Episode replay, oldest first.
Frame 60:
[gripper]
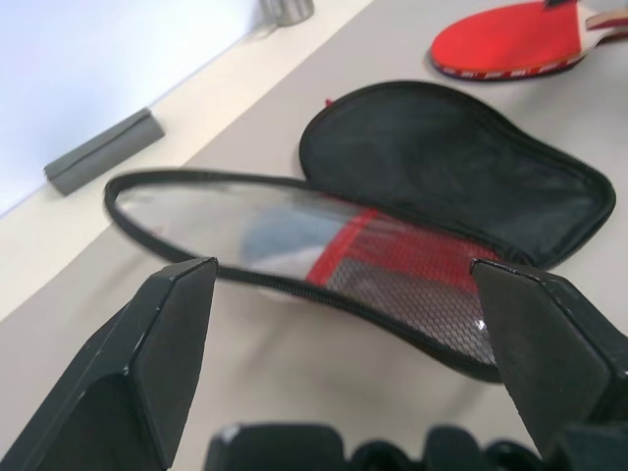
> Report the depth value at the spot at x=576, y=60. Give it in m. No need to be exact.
I'd say 0.38 m.
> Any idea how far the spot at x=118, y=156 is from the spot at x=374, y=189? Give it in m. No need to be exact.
roughly 0.42 m
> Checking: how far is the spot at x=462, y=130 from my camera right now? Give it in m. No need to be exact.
I'd estimate 0.35 m.
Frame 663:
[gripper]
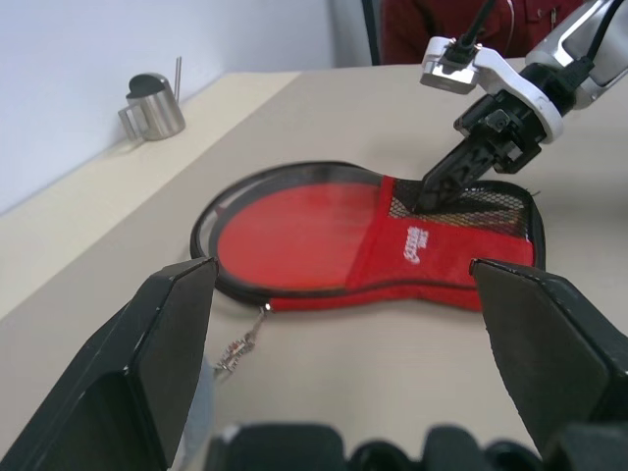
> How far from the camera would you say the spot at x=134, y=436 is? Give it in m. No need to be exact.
About 0.06 m from the camera.
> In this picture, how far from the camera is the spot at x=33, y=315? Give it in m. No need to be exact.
Roughly 0.37 m.
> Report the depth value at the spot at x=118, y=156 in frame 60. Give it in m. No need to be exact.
The camera is 0.56 m from the spot at x=118, y=156 in frame 60.
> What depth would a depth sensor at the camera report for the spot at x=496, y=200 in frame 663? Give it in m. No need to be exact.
Approximately 0.33 m.
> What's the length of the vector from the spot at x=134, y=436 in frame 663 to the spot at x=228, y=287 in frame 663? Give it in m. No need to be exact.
Just about 0.26 m.
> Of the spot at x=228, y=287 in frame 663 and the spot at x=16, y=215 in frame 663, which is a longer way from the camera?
The spot at x=16, y=215 in frame 663.
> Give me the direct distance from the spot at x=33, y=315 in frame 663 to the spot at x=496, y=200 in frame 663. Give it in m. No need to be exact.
Around 0.45 m, point to point.
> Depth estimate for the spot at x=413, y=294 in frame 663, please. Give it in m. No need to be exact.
It's roughly 0.29 m from the lens.
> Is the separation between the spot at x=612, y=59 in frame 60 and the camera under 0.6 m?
yes
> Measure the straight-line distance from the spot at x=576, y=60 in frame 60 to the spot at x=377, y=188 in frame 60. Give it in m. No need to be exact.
That's roughly 0.25 m.
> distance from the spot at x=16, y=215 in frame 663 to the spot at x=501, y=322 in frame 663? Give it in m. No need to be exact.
0.70 m or so.
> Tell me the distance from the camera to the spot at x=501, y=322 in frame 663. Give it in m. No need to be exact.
Close to 0.09 m.
